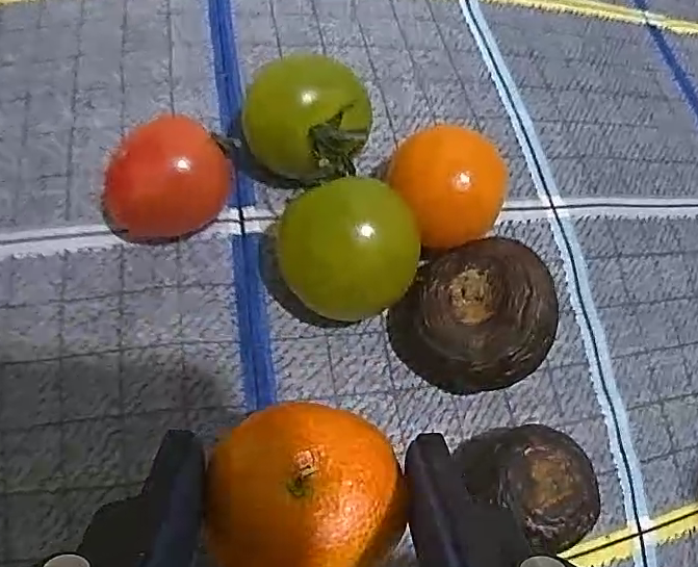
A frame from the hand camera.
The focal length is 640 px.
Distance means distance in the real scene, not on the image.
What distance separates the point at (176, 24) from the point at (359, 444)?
approximately 16.8cm
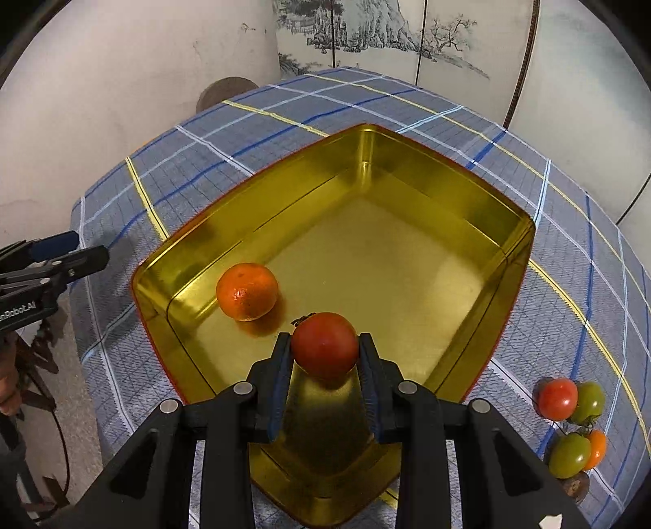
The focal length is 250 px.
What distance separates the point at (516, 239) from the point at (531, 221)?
approximately 2.5cm
